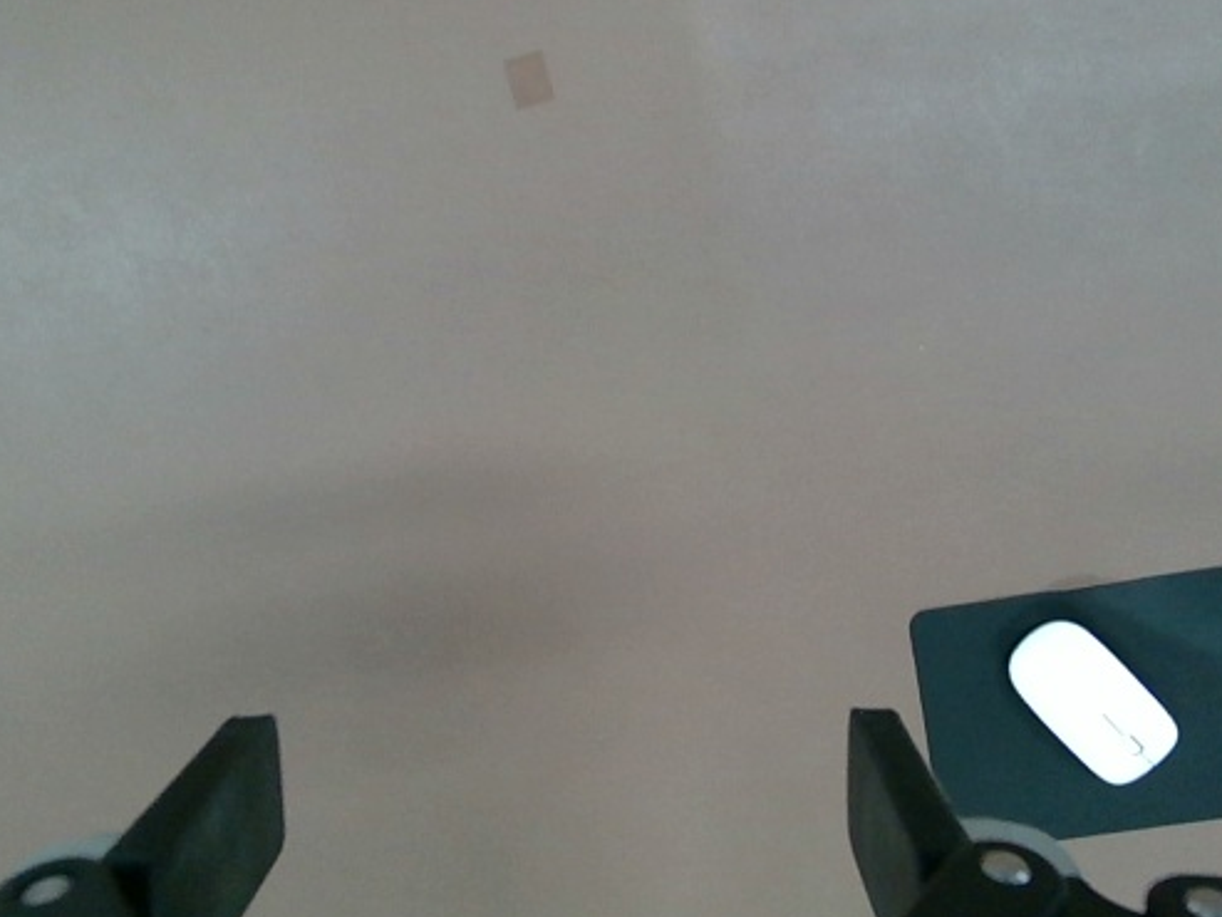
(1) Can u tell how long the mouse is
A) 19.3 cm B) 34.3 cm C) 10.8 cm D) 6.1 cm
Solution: C) 10.8 cm
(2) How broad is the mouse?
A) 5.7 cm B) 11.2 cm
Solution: A) 5.7 cm
